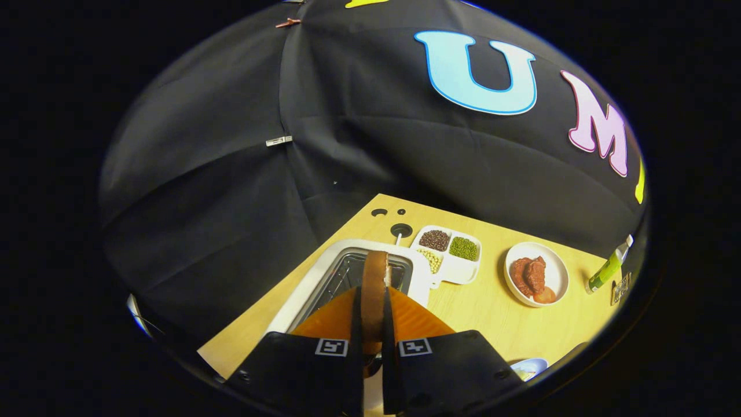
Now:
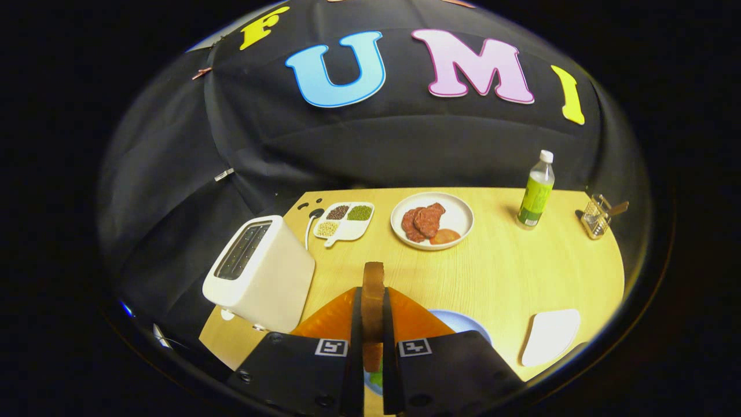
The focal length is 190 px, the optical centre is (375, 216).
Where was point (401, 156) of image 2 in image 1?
[514, 190]
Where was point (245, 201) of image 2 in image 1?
[296, 181]
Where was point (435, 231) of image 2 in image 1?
[542, 289]
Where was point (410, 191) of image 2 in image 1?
[511, 234]
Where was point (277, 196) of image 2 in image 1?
[335, 184]
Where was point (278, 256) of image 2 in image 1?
hidden
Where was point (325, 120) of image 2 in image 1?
[446, 118]
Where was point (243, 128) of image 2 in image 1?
[323, 93]
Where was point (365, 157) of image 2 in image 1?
[476, 177]
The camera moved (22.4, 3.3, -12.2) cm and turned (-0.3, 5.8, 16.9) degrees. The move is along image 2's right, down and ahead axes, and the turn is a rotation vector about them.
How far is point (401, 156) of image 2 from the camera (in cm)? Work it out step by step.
In image 1: (514, 190)
Lens distortion: too large to triangulate
Depth by eye ≈ 58.6 cm
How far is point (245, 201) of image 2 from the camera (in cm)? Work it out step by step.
In image 1: (296, 181)
Lens distortion: too large to triangulate
Depth by eye ≈ 82.4 cm
